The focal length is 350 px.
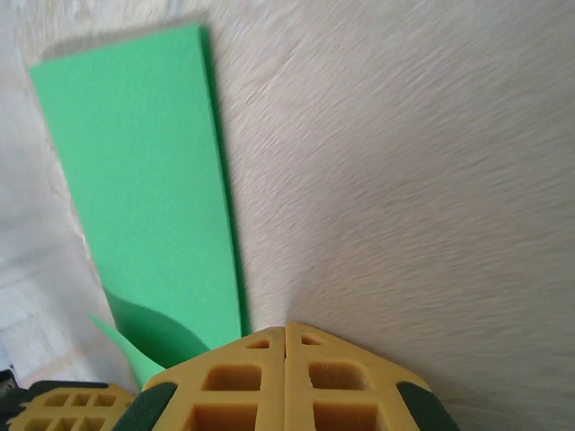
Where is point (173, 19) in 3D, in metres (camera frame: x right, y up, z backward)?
(-0.026, 0.046, -0.083)

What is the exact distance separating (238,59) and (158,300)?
9.8 centimetres

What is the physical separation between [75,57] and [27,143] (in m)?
0.087

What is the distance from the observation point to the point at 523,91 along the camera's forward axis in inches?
1.82

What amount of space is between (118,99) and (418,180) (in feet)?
0.301

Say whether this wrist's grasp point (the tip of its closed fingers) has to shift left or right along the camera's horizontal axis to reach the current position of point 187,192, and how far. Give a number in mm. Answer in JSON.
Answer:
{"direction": "left", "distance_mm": 28}

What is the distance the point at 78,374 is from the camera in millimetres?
281

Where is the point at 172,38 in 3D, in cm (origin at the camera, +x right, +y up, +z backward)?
(-2.7, 4.2, -8.4)

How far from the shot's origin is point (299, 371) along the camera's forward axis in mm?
67

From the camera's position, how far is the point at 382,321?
0.073 metres

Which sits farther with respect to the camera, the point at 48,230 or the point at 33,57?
the point at 48,230

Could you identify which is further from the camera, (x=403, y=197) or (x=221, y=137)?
(x=221, y=137)

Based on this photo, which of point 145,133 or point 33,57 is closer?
point 145,133

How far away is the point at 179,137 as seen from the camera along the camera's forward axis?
9.4 cm

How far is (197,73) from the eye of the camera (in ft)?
0.269

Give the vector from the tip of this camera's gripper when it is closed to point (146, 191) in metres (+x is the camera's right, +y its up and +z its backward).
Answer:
(-0.045, 0.041, -0.020)

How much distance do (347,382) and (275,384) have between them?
0.018 meters

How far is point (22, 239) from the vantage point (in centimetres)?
25.4

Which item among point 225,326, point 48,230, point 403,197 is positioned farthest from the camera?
point 48,230

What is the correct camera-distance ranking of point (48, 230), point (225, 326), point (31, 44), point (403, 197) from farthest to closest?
point (48, 230) > point (31, 44) > point (225, 326) > point (403, 197)

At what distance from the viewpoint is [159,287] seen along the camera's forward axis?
5.17 inches

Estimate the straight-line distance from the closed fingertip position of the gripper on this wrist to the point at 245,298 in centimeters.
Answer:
1.7

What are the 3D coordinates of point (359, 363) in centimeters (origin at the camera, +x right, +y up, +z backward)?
(1.5, -3.0, -7.1)

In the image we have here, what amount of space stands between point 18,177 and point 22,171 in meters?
0.014

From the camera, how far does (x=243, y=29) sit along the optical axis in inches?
2.80

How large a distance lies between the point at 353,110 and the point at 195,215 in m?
0.057

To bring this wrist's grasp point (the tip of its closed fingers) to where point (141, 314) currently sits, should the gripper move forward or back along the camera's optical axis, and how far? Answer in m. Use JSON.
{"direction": "forward", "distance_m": 0.058}
